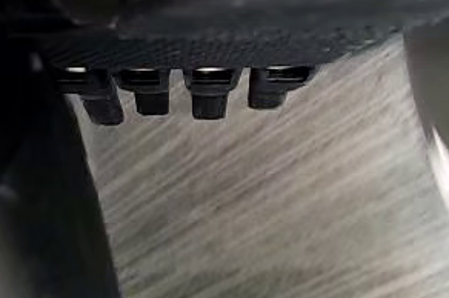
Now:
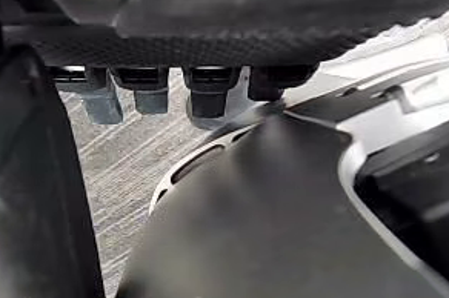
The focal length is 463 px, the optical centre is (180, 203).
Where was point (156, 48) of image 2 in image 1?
on the gripper
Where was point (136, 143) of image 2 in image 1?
hidden
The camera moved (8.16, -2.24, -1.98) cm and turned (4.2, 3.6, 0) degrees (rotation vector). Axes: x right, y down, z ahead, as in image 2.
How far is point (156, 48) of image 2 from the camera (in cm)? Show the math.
Match in image 1: it moves with the camera, so can't triangulate
Depth by eye ≈ 8.3 cm
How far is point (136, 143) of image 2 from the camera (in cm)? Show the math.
Match in image 1: hidden, so can't triangulate
Depth by eye ≈ 67.5 cm
